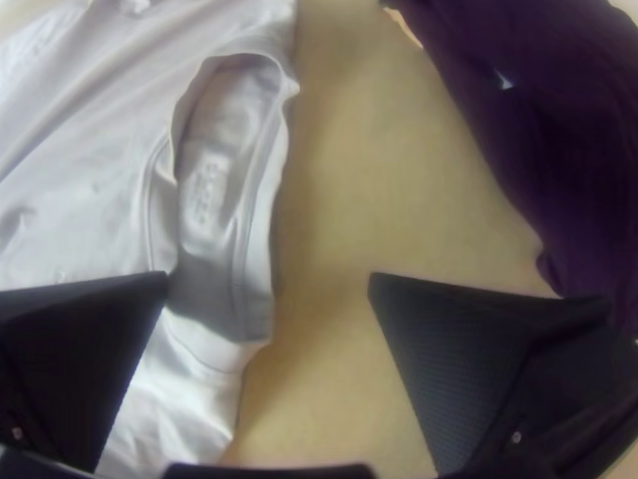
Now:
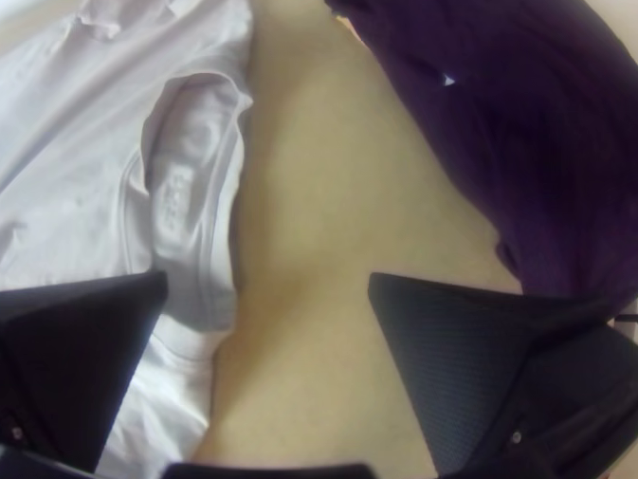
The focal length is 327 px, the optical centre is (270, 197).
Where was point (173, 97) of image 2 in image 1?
[208, 78]
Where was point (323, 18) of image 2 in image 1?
[370, 8]
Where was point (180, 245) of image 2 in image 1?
[211, 242]
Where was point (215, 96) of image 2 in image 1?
[255, 80]
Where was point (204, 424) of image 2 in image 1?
[228, 437]
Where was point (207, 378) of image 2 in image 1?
[236, 392]
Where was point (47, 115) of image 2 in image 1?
[64, 92]
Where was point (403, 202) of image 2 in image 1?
[451, 208]
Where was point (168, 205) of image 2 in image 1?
[199, 197]
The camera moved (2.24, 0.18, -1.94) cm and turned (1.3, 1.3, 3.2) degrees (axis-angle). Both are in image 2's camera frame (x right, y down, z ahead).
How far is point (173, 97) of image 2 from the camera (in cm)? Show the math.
Same point in image 1: (208, 78)
Lens distortion: too large to triangulate
Estimated depth: about 24.2 cm
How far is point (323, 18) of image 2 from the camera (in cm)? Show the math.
Same point in image 1: (370, 8)
Lens distortion: too large to triangulate
Estimated depth: about 25.5 cm
